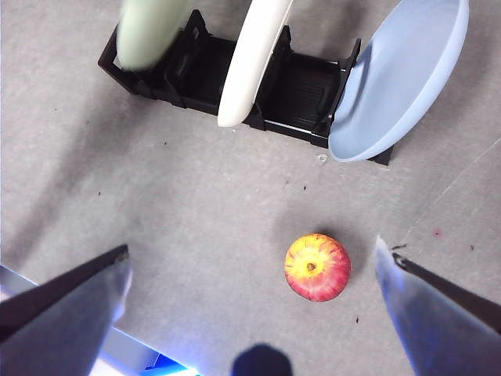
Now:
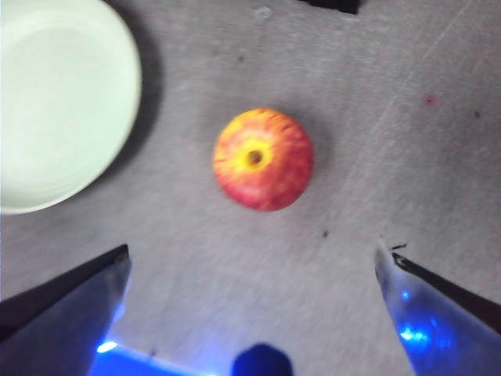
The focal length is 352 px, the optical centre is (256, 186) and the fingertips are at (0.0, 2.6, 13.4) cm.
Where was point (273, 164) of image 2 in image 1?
[322, 273]
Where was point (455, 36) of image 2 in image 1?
[458, 188]
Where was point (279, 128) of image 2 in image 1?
[328, 251]
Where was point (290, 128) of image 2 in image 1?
[335, 252]
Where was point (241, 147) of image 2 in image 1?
[302, 259]
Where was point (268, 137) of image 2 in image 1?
[320, 256]
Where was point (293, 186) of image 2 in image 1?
[335, 289]
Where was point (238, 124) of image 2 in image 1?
[301, 243]
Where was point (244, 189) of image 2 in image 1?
[303, 287]
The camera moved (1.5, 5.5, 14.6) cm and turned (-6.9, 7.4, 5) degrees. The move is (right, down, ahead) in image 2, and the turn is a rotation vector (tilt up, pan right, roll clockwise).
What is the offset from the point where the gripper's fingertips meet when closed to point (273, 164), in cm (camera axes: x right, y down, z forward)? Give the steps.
Same point in image 1: (322, 273)
Lens distortion: small
Without the rotation = (322, 273) rotated by (6.9, -7.4, -5) degrees = (280, 224)
Disparity in y = 224 - 164 = 60 px
Pixels from centre = 224 - 186 = 38 px
Depth = (focal length * move down - pixels from centre * move ahead) / disparity = (352 * 5.5 - 38 * 14.6) / 60 = (1936 - 554.8) / 60 = 1381.2 / 60 = 23.0 cm
Right of the camera = (x - centre x) * depth / focal length = (273 - 256) * 23.0 / 352 = 1.1 cm
Down from the camera = (y - centre y) * depth / focal length = (164 - 186) * 23.0 / 352 = -1.4 cm
Offset = (right, down, depth) - fingertips = (1.1, -1.4, 23.0) - (0.0, 2.6, 13.4) = (1.1, -4.0, 9.6) cm
Would the fingertips close on that exact spot? no
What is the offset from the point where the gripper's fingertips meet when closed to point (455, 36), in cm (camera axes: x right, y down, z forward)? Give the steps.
Same point in image 1: (458, 188)
Lens distortion: small
Without the rotation = (458, 188) rotated by (6.9, -7.4, -5) degrees = (401, 132)
Disparity in y = 132 - 36 = 96 px
Pixels from centre = 132 - 186 = -54 px
Depth = (focal length * move down - pixels from centre * move ahead) / disparity = (352 * 5.5 - (-54) * 14.6) / 96 = (1936 - (-788.4)) / 96 = 2724.4 / 96 = 28.4 cm
Right of the camera ≈ 15.9 cm
Down from the camera ≈ -12.1 cm
Offset = (right, down, depth) - fingertips = (15.9, -12.1, 28.4) - (0.0, 2.6, 13.4) = (15.9, -14.7, 15.0) cm
Would the fingertips close on that exact spot? no
